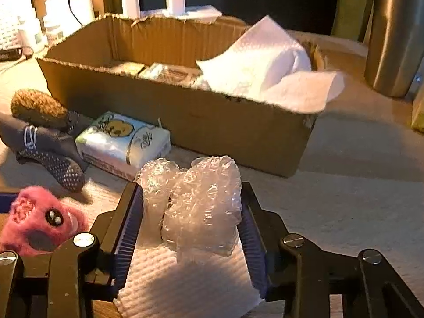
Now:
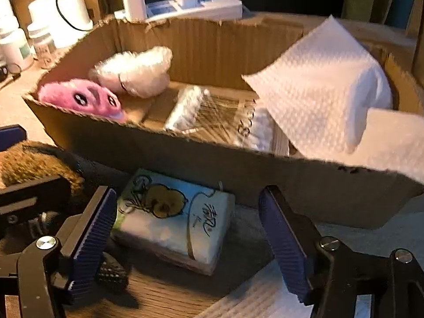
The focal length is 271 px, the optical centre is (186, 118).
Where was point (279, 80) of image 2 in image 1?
[222, 61]
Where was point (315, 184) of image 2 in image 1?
[217, 115]
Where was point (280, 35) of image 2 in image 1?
[228, 31]
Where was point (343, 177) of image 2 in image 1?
[231, 107]
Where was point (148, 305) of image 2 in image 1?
[94, 203]
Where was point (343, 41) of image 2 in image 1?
[277, 35]
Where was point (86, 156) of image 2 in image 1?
[74, 108]
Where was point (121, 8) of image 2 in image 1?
[121, 11]
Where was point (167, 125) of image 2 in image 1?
hidden
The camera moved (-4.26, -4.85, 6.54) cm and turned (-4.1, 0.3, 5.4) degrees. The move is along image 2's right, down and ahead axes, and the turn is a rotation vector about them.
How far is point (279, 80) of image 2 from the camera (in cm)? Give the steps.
Same point in image 1: (222, 61)
Lens distortion: too large to triangulate
Estimated depth ≈ 20.0 cm
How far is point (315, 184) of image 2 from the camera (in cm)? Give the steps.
Same point in image 1: (217, 115)
Lens distortion: too large to triangulate
Estimated depth ≈ 11.7 cm
